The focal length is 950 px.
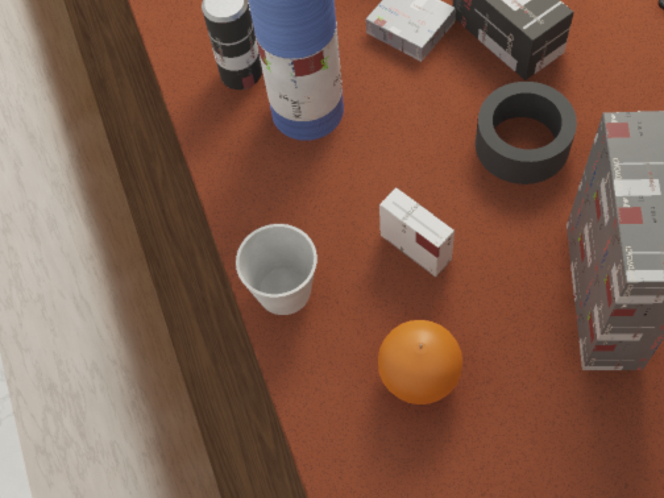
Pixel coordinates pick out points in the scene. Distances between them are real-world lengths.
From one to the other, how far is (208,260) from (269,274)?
3.359 feet

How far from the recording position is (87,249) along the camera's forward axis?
1240 millimetres

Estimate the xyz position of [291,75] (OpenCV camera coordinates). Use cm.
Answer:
(-4.3, -18.7, 103.0)

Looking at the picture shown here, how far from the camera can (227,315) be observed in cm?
200.2

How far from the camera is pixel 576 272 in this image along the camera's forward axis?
101.4 cm

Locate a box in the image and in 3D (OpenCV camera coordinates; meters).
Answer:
(630, 241), at (0.251, -0.006, 0.815)

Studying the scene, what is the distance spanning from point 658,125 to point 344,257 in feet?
1.190

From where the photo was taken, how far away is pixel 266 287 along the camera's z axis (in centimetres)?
105.2

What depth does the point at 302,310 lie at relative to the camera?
1.041m

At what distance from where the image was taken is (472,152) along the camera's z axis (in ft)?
3.670

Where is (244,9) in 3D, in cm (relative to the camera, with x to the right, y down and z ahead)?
(-9.8, -26.8, 106.9)

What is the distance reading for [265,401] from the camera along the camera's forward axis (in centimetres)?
191.1

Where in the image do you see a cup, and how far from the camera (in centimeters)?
(278, 268), 106.2 centimeters

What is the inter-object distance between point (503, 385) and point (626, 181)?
26.0 centimetres

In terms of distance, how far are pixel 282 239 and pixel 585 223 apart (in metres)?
0.311

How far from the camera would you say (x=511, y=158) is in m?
1.055
